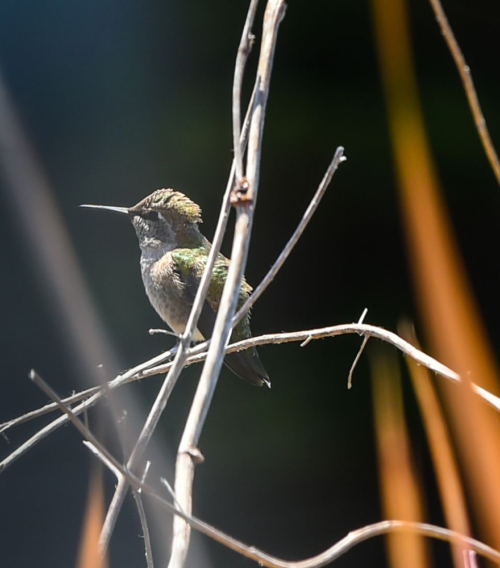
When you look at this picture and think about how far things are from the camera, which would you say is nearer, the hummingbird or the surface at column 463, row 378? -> The nearer one is the surface at column 463, row 378.
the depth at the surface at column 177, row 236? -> Approximately 39.6 cm.
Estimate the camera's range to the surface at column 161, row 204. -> Close to 38.8 cm.
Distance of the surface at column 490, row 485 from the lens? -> About 16.7 cm from the camera.
